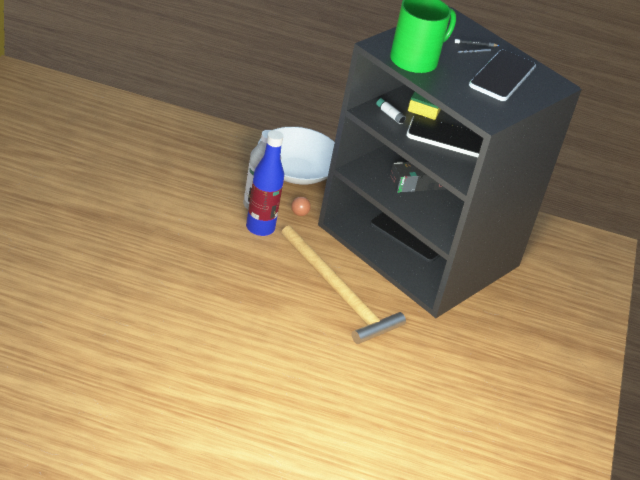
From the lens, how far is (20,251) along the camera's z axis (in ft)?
7.745

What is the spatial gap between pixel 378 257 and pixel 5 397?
793mm

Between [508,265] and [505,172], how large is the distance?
0.324 meters

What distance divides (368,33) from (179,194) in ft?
6.961

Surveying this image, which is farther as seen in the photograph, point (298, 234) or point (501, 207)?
point (298, 234)

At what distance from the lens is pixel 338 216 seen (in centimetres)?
256.7

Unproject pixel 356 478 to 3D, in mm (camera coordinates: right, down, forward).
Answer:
(61, 398, 2076)

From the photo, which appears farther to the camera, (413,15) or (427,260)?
(427,260)

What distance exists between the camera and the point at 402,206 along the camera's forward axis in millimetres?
2394

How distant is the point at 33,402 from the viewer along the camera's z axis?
82.32 inches

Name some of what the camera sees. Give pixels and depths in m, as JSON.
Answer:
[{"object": "ball", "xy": [300, 206], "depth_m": 2.542}, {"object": "mug", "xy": [421, 34], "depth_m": 2.179}]

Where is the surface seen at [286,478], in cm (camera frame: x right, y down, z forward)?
(-5.5, 39.4, 205.3)

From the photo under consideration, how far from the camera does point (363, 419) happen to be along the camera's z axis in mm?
2177

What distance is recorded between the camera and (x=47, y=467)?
199.5 cm

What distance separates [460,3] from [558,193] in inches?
45.27

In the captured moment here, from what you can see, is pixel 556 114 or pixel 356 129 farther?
pixel 356 129

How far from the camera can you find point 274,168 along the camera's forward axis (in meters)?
2.405

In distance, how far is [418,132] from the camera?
7.629ft
